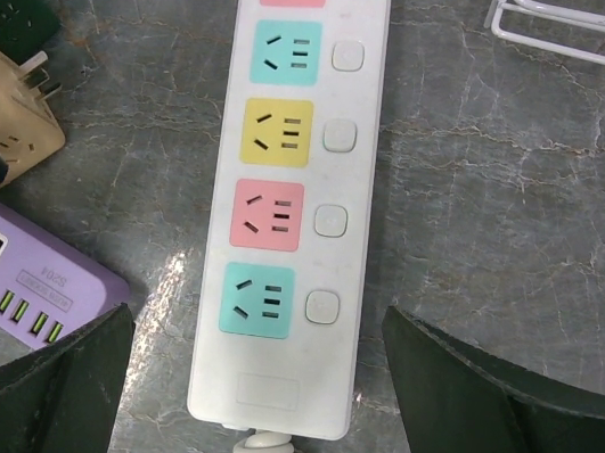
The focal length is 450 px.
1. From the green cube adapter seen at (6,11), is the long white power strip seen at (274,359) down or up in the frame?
Down
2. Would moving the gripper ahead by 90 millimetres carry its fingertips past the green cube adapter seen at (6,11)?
No
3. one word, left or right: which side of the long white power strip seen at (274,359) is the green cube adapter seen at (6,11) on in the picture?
Left
